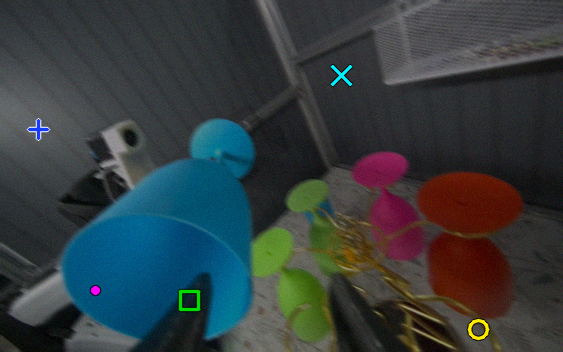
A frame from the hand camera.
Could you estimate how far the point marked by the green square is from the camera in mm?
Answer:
approx. 70 mm
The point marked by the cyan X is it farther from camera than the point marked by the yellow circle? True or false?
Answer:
true
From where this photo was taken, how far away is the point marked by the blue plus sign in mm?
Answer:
approx. 507 mm
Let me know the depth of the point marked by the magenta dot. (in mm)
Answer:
approx. 94 mm
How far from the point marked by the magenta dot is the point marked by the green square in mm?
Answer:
approx. 61 mm
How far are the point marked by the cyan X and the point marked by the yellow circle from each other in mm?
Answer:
approx. 642 mm
